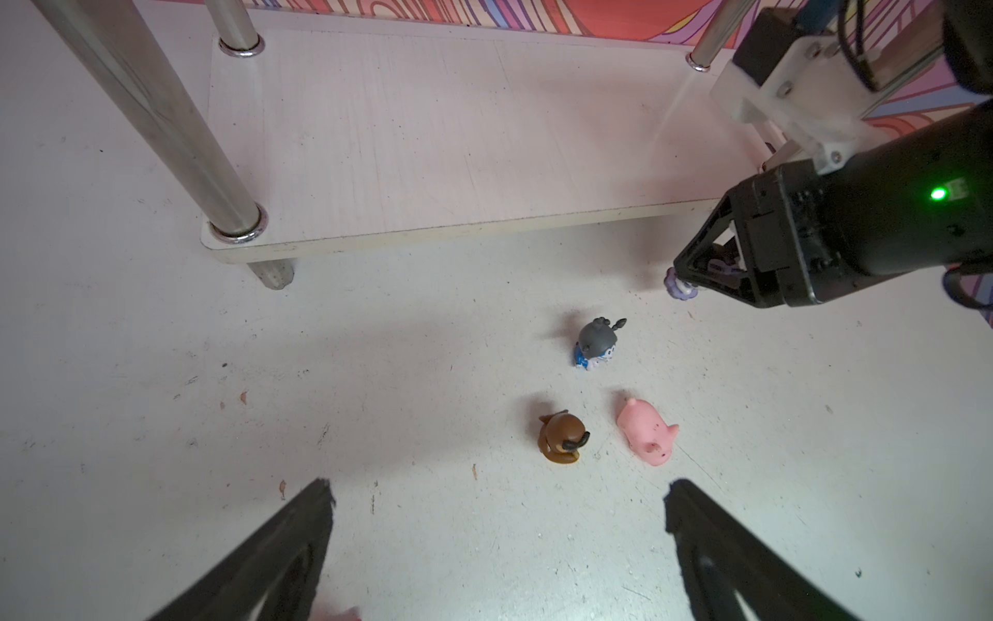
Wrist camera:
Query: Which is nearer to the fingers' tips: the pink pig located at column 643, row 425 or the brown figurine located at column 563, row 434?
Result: The brown figurine
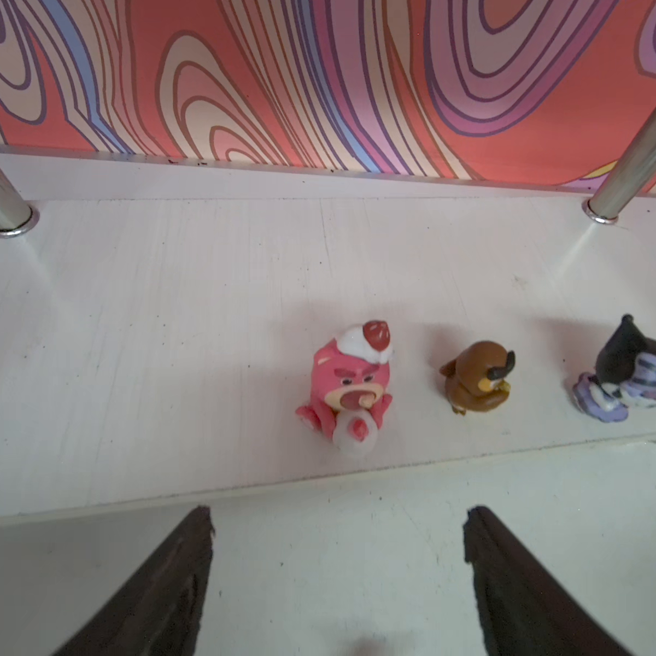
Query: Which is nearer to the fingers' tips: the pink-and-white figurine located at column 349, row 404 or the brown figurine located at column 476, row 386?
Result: The pink-and-white figurine
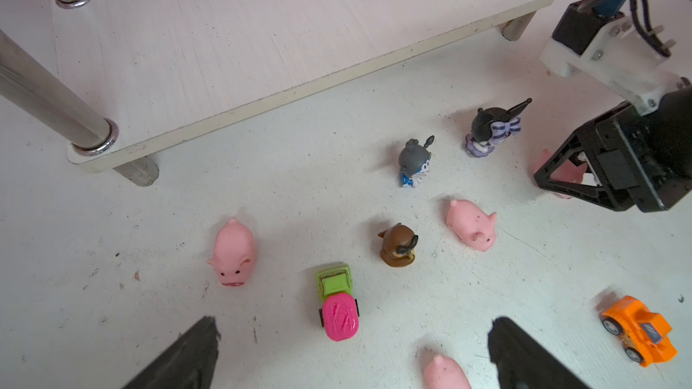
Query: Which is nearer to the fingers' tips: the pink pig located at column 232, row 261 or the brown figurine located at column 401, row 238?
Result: The brown figurine
